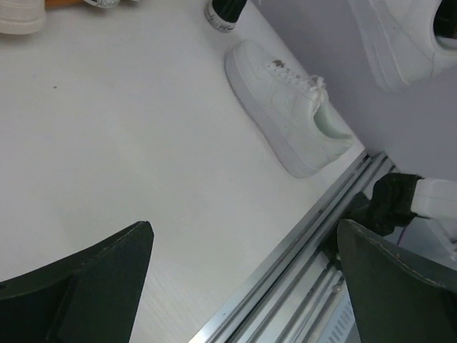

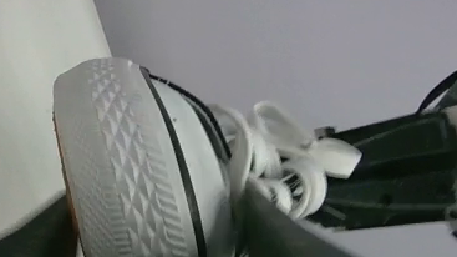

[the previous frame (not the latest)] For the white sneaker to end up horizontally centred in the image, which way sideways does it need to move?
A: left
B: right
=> A
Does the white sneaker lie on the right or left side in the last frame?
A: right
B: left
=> B
